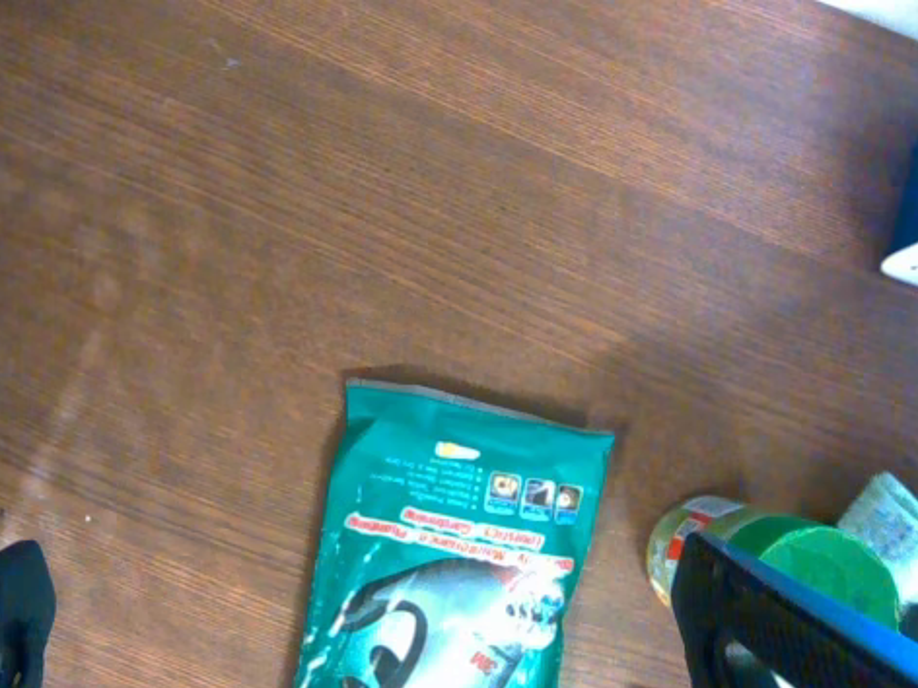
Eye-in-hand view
Query: If someone accidentally deleted half the image and the green-lidded jar survived, which half went, right or left?
Result: left
Query: If one person said the green packet seen at (467, 479) is left of the green-lidded jar and another said the green-lidded jar is left of the green packet seen at (467, 479), which claim would be right, the second claim or the first claim?
Result: the first claim
Query: If the robot's leftward approach in the camera view was meant to end in line with the green packet seen at (467, 479), which error did it make, stopped short or overshot?
Result: overshot
